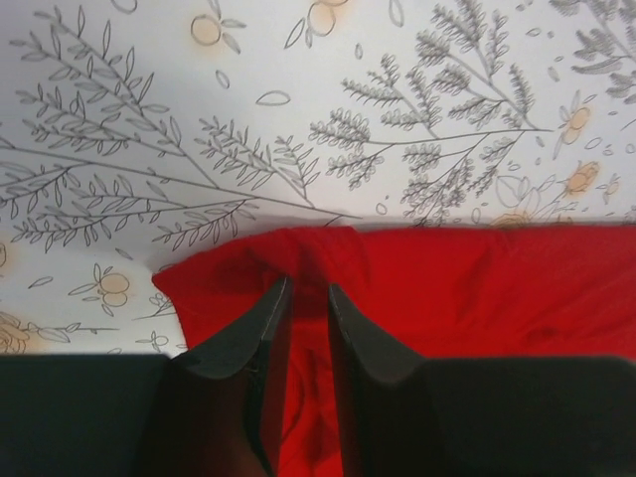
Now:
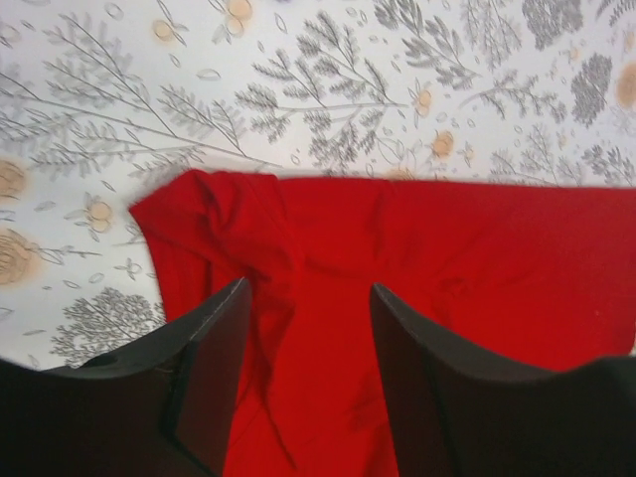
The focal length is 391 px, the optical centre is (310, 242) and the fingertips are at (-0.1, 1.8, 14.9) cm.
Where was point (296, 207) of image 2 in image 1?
[374, 262]
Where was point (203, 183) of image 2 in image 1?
[253, 244]
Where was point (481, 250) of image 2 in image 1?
[585, 299]
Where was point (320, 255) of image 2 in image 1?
[391, 318]
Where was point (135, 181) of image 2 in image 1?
[161, 246]
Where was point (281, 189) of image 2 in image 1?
[359, 241]
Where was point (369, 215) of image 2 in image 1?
[463, 272]
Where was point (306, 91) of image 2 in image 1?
[415, 118]
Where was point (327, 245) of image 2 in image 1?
[402, 308]
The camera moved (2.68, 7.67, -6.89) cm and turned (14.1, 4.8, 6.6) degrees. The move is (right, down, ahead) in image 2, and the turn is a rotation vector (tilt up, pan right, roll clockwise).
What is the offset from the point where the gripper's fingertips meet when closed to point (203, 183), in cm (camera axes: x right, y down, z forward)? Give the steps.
Match in image 1: (253, 244)
Lens distortion: small
With the camera's turn undone = (253, 244) rotated by (-14.1, -4.8, -6.6) degrees = (223, 352)
Parallax in y = 352 - 183 = 169 px
Pixels from centre = 352 - 242 = 110 px
Depth = (focal length * move down - pixels from centre * move ahead) / parallax = (391 * 7.67 - 110 * (-6.89)) / 169 = (2998.97 - (-757.9)) / 169 = 3756.87 / 169 = 22.2 cm
Right of the camera = (x - centre x) * depth / focal length = (203 - 310) * 22.2 / 391 = -6.1 cm
Down from the camera = (y - centre y) * depth / focal length = (183 - 242) * 22.2 / 391 = -3.3 cm
Offset = (right, down, depth) - fingertips = (-6.1, -3.3, 22.2) - (-0.1, 1.8, 14.9) = (-6.0, -5.1, 7.3) cm
Would the fingertips close on that exact spot? no
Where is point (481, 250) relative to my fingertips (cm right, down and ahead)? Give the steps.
Match in image 1: (585, 299)
Lens distortion: small
With the camera's turn undone = (585, 299) rotated by (-14.1, -4.8, -6.6) degrees = (563, 365)
Parallax in y = 365 - 250 = 115 px
Pixels from centre = 365 - 242 = 123 px
Depth = (focal length * move down - pixels from centre * move ahead) / parallax = (391 * 7.67 - 123 * (-6.89)) / 115 = (2998.97 - (-847.47)) / 115 = 3846.44 / 115 = 33.4 cm
Right of the camera ~ 14.8 cm
Down from the camera ~ 0.8 cm
Offset = (right, down, depth) - fingertips = (14.8, 0.8, 33.4) - (-0.1, 1.8, 14.9) = (14.9, -1.0, 18.5) cm
Would the fingertips close on that exact spot? no
